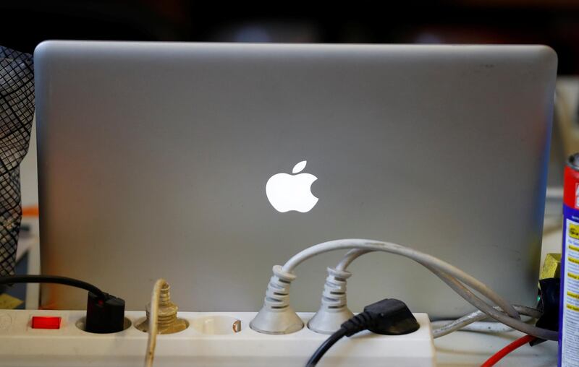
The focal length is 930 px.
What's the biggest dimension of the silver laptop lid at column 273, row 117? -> ~36.3 centimetres
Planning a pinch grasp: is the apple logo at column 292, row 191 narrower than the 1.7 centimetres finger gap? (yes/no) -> no
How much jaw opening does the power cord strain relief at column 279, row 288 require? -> ~1.5 centimetres
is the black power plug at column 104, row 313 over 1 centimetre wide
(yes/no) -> yes
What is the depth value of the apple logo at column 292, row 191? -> ~67.0 centimetres
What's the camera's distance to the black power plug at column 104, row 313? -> ~61.4 centimetres
